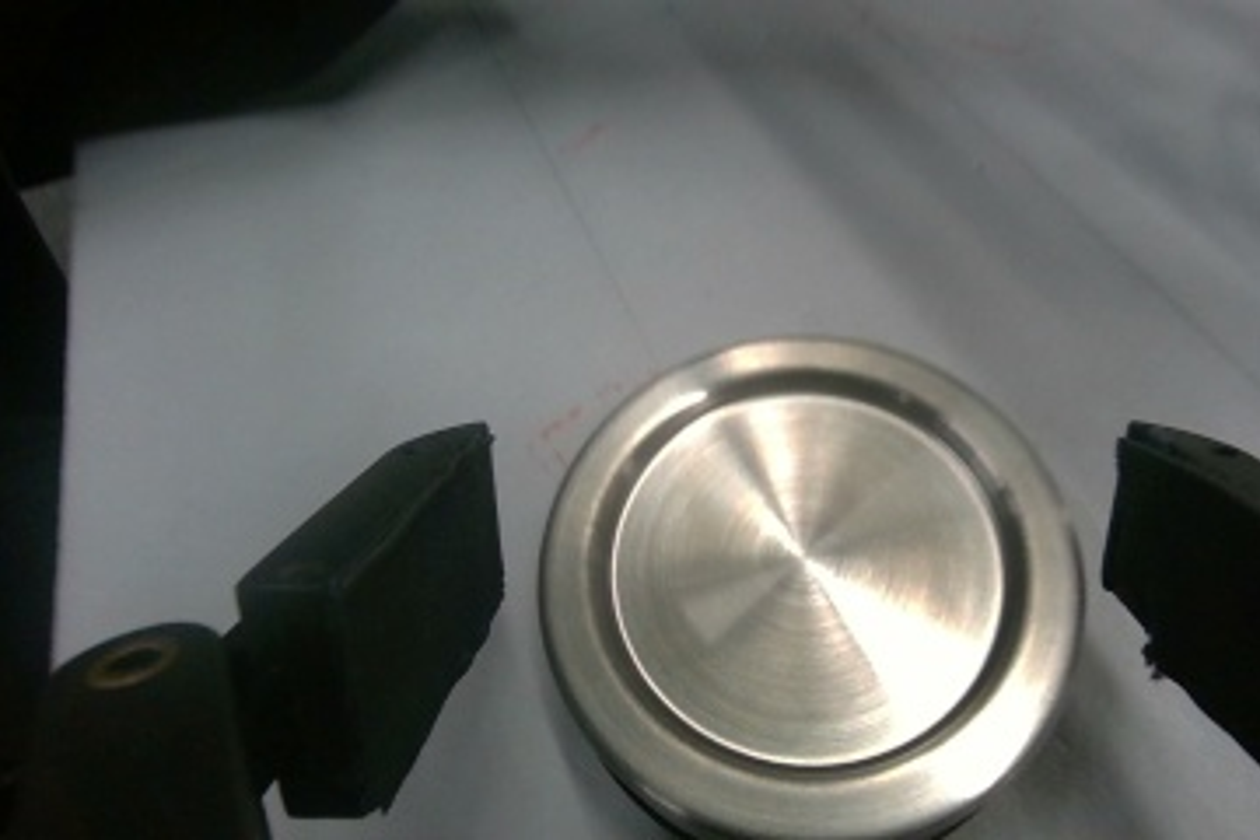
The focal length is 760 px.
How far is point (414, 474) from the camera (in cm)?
7.9
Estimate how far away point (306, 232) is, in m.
0.168
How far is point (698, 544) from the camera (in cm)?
10.4
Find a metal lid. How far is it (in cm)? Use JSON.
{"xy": [810, 586], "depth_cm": 10.0}
